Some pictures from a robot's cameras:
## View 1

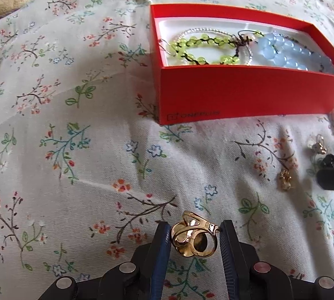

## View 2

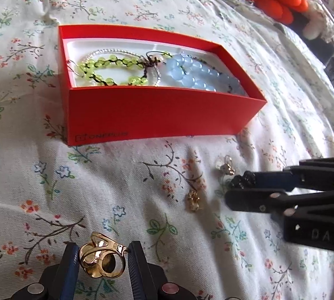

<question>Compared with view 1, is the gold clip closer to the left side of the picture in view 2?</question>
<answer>yes</answer>
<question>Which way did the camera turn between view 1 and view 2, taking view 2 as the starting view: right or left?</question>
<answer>left</answer>
